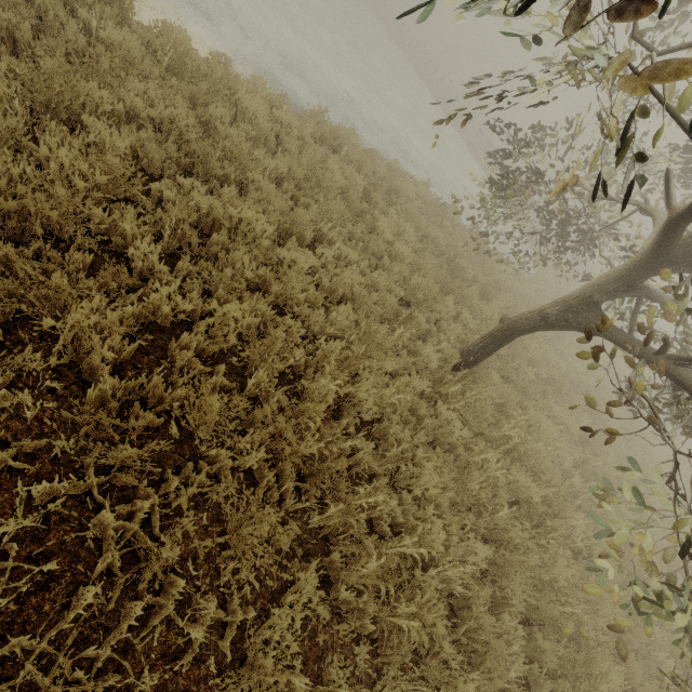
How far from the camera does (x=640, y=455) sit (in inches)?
423

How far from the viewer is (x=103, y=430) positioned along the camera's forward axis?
2.68 meters

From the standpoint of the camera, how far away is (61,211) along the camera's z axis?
3268 mm

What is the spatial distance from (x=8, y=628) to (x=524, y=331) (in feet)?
21.4

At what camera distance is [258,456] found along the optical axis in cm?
314

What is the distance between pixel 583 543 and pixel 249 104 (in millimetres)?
10073

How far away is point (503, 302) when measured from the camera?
1045 cm

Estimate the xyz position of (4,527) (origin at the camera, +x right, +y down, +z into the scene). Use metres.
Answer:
(-2.10, 1.12, 2.13)

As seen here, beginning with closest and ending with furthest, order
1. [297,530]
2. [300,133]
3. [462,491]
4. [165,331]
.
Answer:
[297,530]
[165,331]
[462,491]
[300,133]

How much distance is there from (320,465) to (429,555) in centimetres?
165

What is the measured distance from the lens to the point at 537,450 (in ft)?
21.5

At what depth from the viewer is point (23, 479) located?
2.46 meters

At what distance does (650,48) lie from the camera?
3670mm

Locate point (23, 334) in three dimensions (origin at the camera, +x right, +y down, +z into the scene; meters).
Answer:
(-2.67, -0.09, 2.86)

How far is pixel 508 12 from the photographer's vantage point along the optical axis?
4.99 ft

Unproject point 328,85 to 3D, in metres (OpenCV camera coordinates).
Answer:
(-0.67, -9.76, 12.99)

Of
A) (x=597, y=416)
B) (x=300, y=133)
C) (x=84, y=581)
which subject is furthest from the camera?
(x=597, y=416)

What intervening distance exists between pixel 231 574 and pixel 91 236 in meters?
3.70

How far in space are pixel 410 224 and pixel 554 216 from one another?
134 inches

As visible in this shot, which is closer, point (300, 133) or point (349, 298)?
point (349, 298)

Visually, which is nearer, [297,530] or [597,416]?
[297,530]

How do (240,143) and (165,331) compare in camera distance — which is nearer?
(165,331)

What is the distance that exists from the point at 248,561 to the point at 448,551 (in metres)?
2.57
